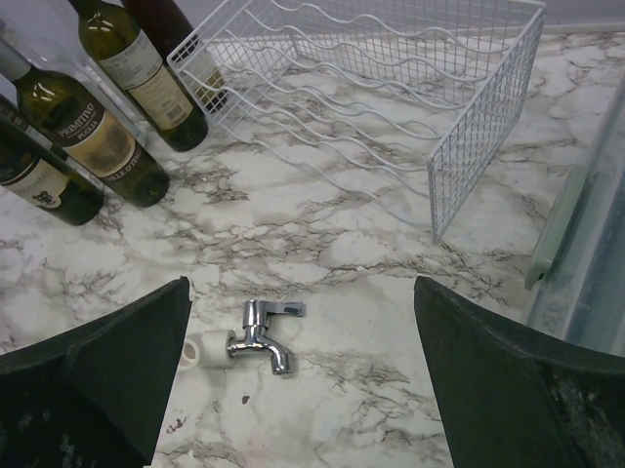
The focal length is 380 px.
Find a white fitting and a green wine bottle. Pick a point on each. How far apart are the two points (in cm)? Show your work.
White fitting: at (205, 350), depth ~ 39.6 cm
Green wine bottle: at (55, 102), depth ~ 41.7 cm
Difference across the image ~ 31.8 cm
Depth difference = 41.7 - 39.6 = 2.1 cm
Total distance = sqrt(difference across the image**2 + depth difference**2) = sqrt(31.8**2 + 2.1**2) = 31.9 cm
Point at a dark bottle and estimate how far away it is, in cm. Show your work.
Position in the image: (33, 173)
Edge pixels: (23, 198), (55, 156)
Apparent size = sqrt((55 - 23)**2 + (198 - 156)**2) = 53 px
Real size ~ 7.1 cm
Depth = focal length * real size / apparent size = 380 * 7.1 / 53 = 50.9 cm
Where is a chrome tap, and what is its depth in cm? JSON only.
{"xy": [255, 341], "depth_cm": 40.5}
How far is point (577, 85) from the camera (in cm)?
47.1
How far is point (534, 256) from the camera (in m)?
0.266
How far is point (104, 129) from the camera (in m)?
0.460
